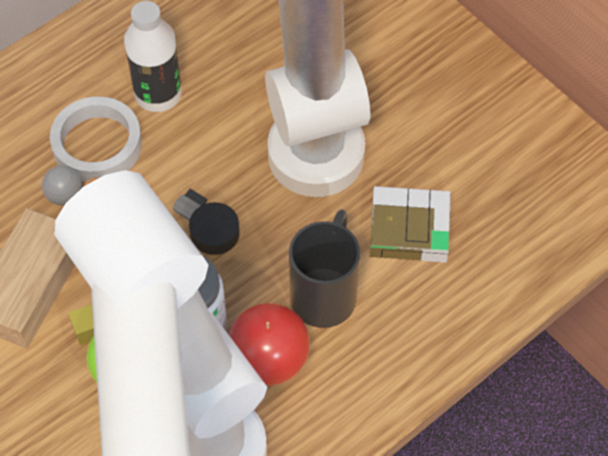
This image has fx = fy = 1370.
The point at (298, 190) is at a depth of 1.48 meters.
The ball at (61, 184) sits 1.45 meters from the camera.
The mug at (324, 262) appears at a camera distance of 1.43 meters.
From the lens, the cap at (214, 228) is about 1.45 meters away.
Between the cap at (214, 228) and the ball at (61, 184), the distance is 0.17 meters.
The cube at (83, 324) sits 1.39 meters from the camera.
